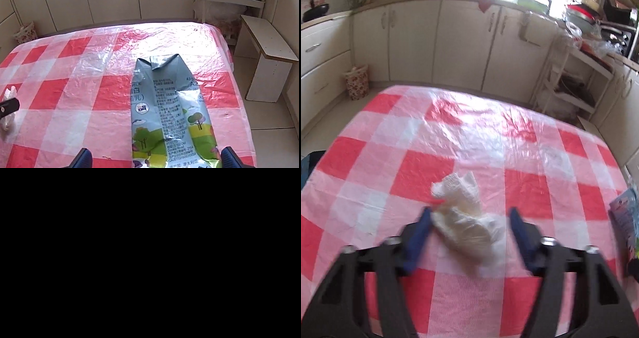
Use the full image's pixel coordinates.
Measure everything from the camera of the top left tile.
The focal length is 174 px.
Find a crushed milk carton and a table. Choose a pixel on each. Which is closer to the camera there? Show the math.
Crushed milk carton: pixel (172, 129), depth ≈ 12.6 cm
Table: pixel (89, 95), depth ≈ 20.4 cm
Depths: 12.6 < 20.4
Closer: crushed milk carton
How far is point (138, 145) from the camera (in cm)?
12.3
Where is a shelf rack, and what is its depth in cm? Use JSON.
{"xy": [236, 1], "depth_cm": 72.7}
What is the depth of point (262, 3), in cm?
70.2
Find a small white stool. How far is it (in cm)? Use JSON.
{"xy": [269, 56], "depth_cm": 51.5}
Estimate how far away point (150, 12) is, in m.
1.07
